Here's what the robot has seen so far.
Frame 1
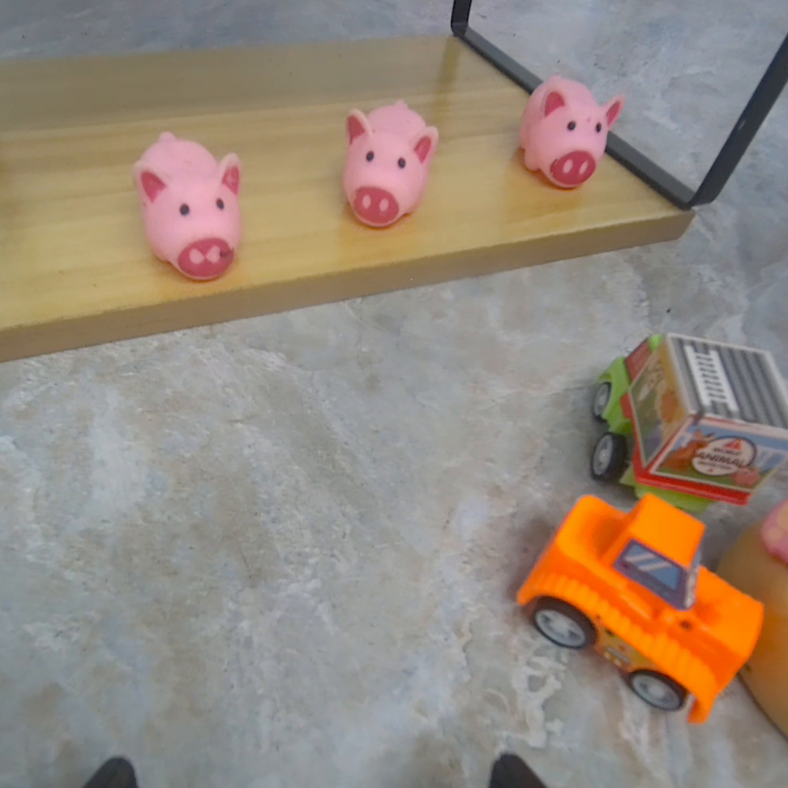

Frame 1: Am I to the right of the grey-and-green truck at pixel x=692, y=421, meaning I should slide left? No
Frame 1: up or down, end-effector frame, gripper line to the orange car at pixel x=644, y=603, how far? 0.5 in up
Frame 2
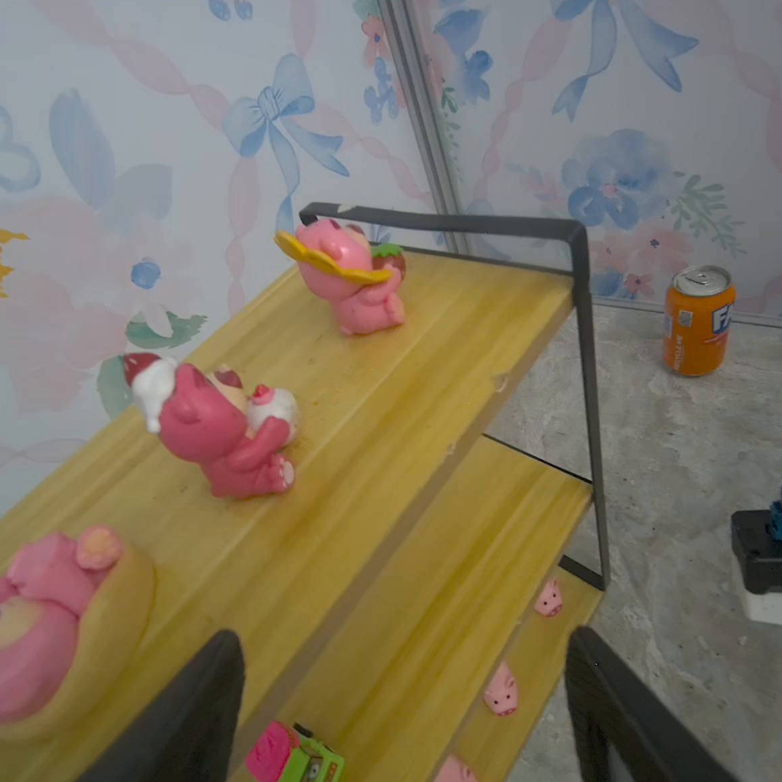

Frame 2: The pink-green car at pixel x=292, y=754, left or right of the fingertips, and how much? 2.4 in left
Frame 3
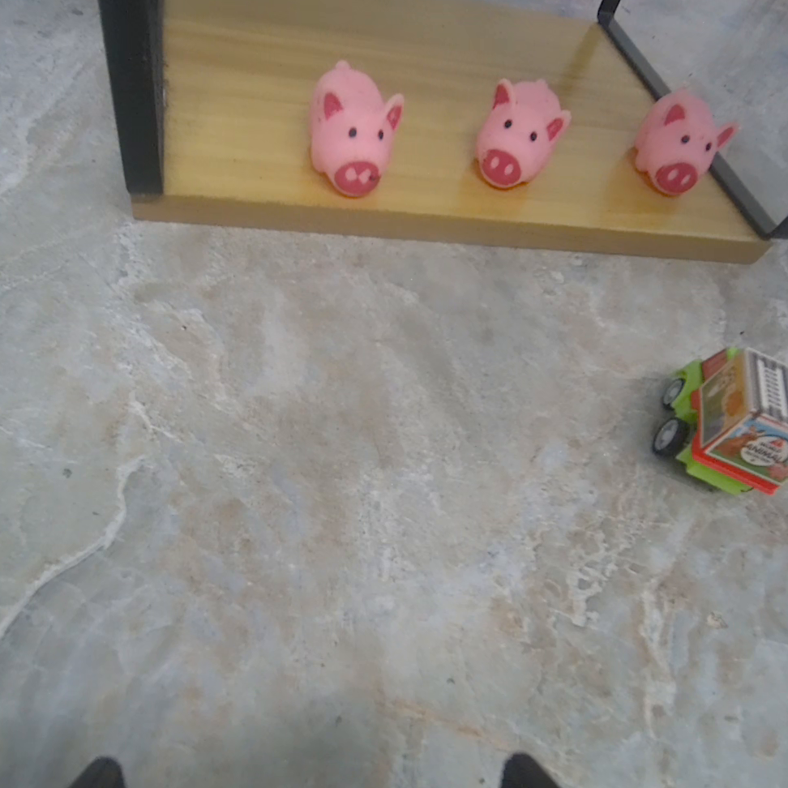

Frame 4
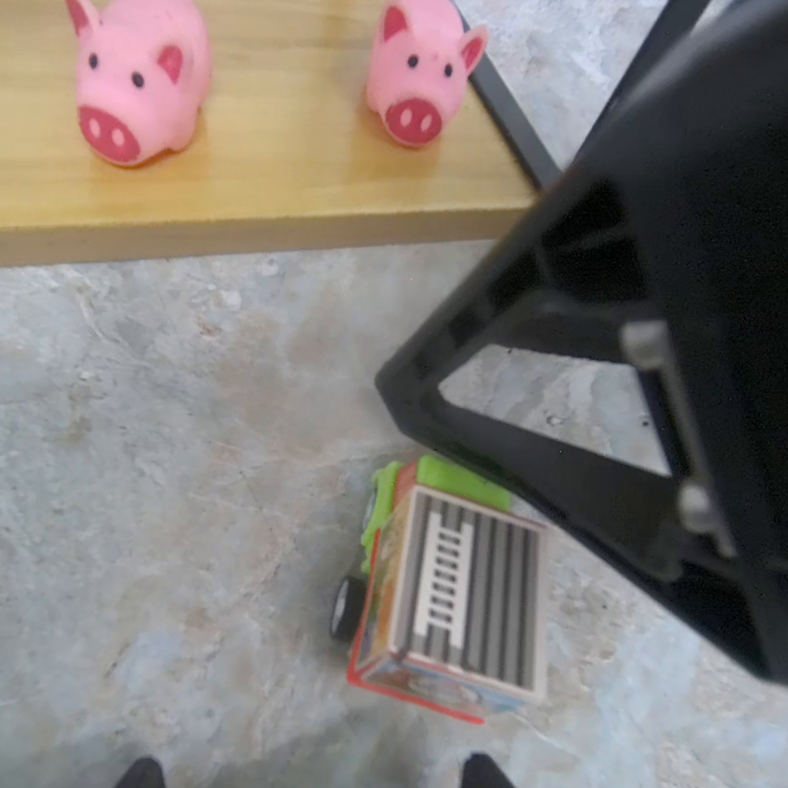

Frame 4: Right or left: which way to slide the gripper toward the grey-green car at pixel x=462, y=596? Right
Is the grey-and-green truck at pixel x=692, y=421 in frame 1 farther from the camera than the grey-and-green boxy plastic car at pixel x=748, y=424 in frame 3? No
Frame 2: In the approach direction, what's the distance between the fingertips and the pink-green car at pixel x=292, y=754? Approx. 3.1 in
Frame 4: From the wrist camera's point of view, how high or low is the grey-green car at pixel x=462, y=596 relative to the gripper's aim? 1.2 in up
